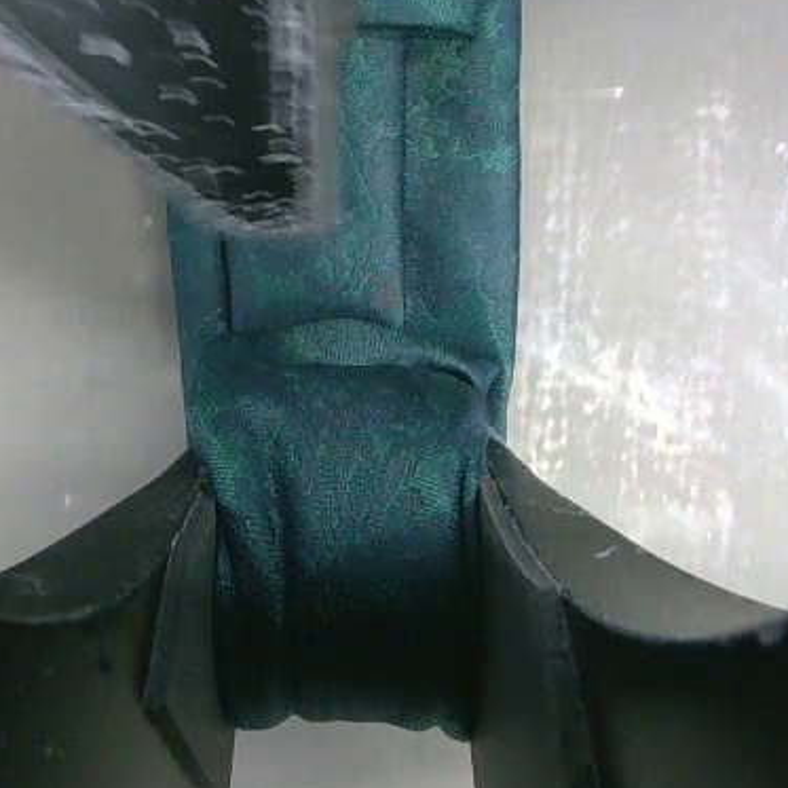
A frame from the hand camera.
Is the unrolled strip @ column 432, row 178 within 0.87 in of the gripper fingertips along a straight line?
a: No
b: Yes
a
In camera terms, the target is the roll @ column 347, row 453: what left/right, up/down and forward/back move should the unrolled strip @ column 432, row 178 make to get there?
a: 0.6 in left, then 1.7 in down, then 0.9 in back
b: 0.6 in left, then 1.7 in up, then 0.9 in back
a
